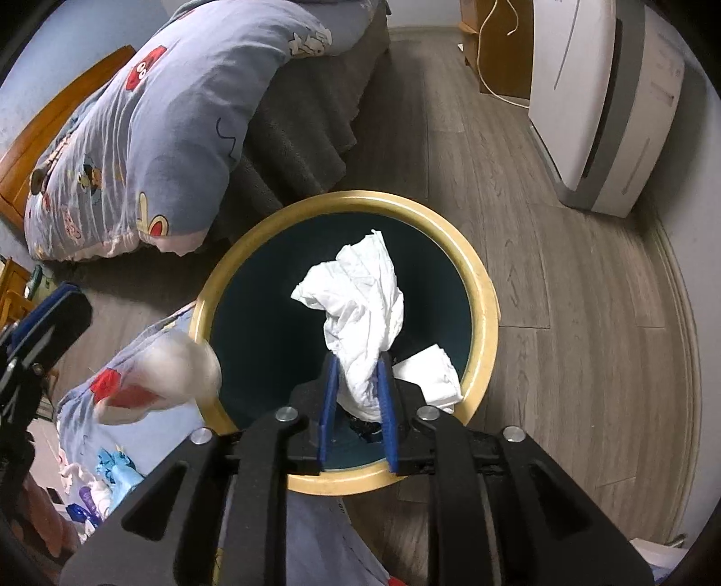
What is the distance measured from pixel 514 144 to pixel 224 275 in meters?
0.82

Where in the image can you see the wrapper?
(166, 374)

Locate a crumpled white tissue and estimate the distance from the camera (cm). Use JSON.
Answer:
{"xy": [361, 311], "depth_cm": 12.7}

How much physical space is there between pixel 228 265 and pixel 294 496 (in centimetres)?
23.1

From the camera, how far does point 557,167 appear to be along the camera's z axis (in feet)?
1.62

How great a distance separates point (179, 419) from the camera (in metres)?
0.22

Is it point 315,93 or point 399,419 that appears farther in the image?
point 315,93

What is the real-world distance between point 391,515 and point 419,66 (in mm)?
1707

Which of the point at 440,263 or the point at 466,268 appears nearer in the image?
the point at 466,268

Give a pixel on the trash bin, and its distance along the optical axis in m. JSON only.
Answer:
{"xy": [485, 316], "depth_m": 0.177}

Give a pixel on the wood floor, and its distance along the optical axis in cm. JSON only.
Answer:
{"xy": [586, 316], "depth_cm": 38.8}

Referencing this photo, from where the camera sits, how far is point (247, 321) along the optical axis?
0.913 ft

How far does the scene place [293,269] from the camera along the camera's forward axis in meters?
0.30

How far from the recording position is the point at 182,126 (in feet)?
0.50

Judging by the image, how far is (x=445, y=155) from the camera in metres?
0.65

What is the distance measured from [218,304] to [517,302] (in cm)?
46.4

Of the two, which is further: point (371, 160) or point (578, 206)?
point (371, 160)

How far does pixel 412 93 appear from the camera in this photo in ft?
2.87

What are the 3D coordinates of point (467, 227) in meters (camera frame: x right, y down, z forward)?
(0.230, -0.140, 0.529)

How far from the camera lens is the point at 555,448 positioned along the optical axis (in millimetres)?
308

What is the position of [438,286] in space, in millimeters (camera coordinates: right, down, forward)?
(77, -9, 254)
